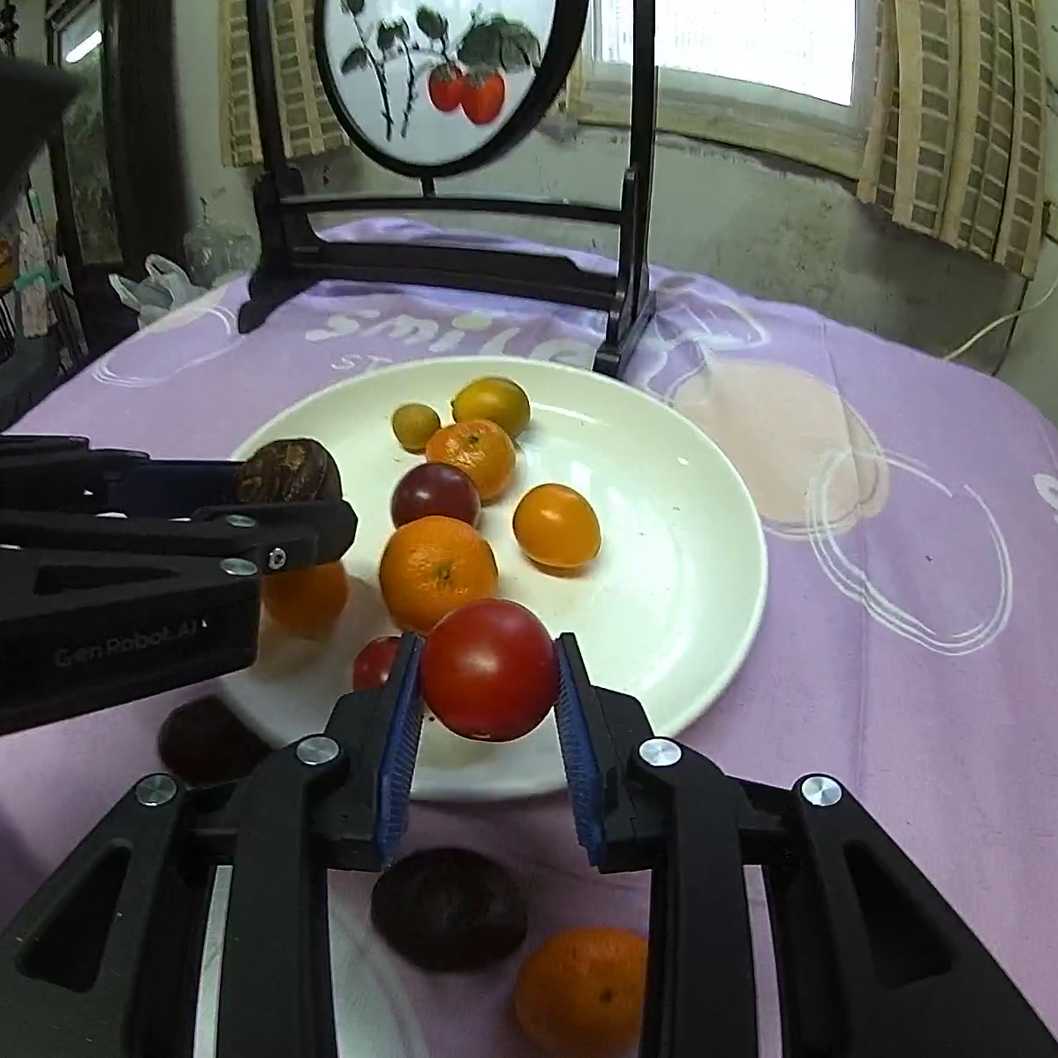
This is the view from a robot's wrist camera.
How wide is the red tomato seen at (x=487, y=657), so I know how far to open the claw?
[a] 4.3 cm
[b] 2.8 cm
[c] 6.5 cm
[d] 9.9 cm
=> [b]
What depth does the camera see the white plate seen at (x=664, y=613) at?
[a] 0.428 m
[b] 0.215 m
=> [b]
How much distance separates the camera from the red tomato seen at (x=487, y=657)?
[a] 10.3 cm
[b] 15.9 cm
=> [a]
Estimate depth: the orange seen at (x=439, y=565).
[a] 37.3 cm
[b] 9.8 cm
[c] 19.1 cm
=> [c]
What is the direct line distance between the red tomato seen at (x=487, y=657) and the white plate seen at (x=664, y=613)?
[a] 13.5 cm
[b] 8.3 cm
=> [a]
